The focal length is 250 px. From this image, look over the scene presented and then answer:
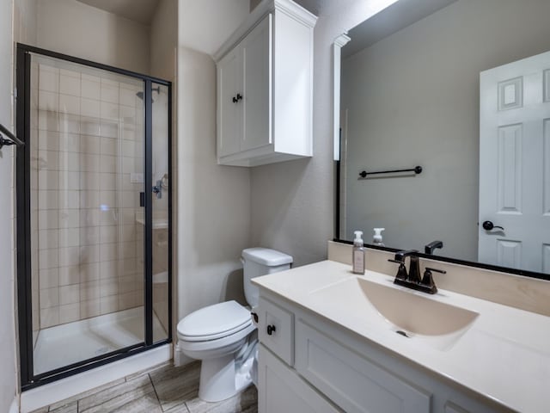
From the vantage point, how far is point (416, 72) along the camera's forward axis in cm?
106

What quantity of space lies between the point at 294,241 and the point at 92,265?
1.82 meters

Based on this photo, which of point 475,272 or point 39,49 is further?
point 39,49

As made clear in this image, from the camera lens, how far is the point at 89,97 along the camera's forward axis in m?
2.02

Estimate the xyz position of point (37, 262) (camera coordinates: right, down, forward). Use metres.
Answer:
(-1.58, 0.37, 1.64)

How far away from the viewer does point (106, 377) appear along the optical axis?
5.04 ft

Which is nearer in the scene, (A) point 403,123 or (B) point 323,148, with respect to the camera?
(A) point 403,123

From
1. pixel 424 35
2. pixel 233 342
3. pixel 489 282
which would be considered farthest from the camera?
pixel 233 342

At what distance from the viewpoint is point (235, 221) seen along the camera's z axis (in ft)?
6.36

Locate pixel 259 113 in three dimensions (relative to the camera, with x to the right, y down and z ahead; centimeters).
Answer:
(-9, -51, 135)

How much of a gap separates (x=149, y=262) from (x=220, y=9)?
6.35ft

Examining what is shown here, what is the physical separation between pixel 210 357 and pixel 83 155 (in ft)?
6.26

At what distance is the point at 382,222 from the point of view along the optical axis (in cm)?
117

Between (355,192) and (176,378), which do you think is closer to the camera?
(355,192)

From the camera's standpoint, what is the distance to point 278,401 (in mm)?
920

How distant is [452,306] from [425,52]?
99 cm

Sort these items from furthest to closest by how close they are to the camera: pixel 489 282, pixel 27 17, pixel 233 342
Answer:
pixel 27 17
pixel 233 342
pixel 489 282

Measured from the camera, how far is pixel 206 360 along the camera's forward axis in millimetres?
1386

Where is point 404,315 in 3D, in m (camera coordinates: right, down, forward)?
(0.46, 0.39, 0.88)

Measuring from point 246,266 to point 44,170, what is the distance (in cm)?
169

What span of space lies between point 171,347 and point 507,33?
7.81 ft

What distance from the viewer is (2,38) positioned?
3.65ft

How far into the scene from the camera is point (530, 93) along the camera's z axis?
0.76 meters
